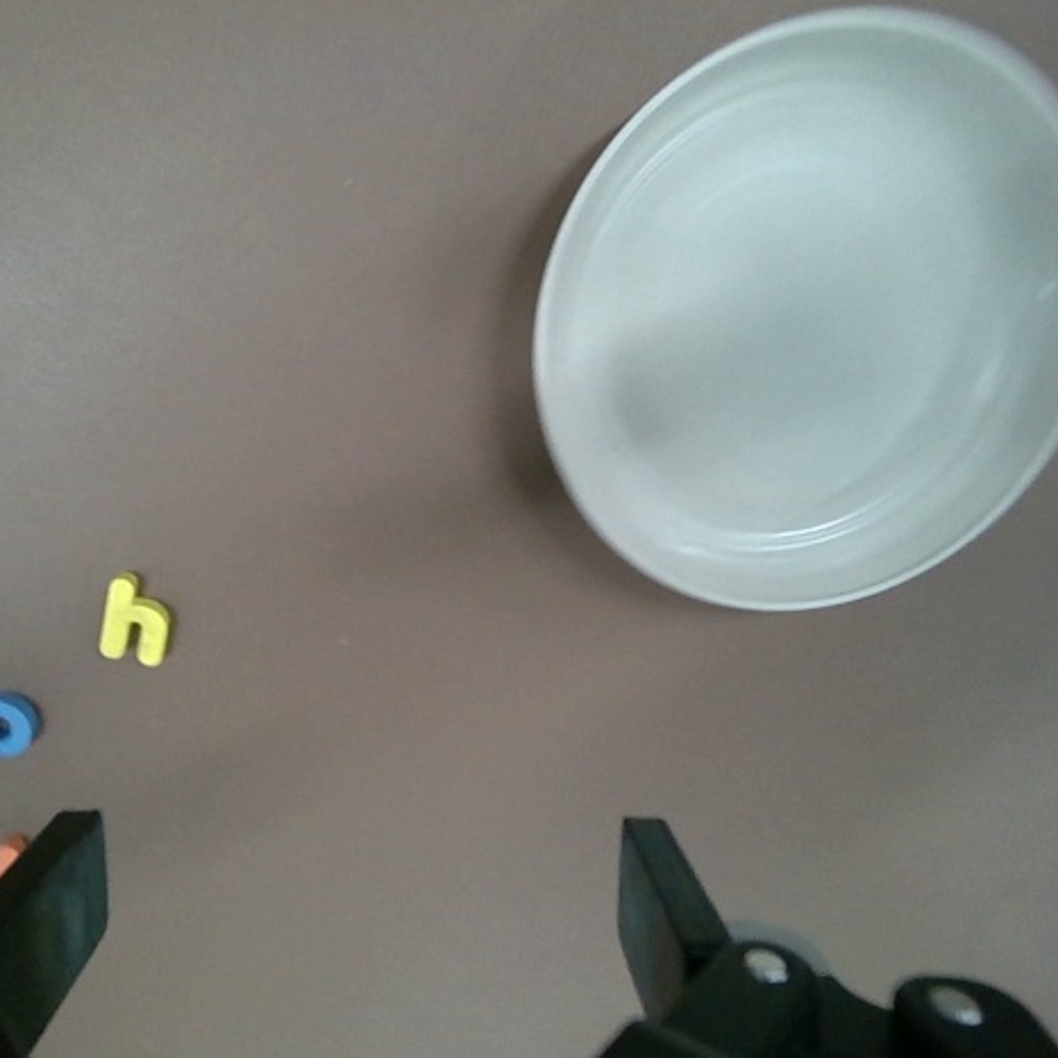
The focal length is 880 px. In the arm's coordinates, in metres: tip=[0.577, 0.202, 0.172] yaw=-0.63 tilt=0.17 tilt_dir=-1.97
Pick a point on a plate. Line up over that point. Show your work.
Plate: pixel (827, 296)
Spot straight below the gripper: (375, 542)
Offset right in the picture ≈ 0.163 m
Offset up in the picture ≈ 0.090 m
Picture right, in the arm's axes = (cos(yaw), sin(yaw)) = (cos(-0.63), sin(-0.63)) = (0.808, -0.589)
Picture up, in the arm's axes = (-sin(yaw), cos(yaw)) = (0.589, 0.808)
Move = offset right × picture right + offset up × picture up = 0.163 × (0.808, -0.589) + 0.090 × (0.589, 0.808) = (0.185, -0.023) m
New position = tip + move = (0.577, 0.202) + (0.185, -0.023) = (0.762, 0.179) m
Distance to move = √(0.185² + (-0.023)²) = 0.186 m
Lined up before the move (within 0.02 m)? 0.186 ≥ 0.02, so no
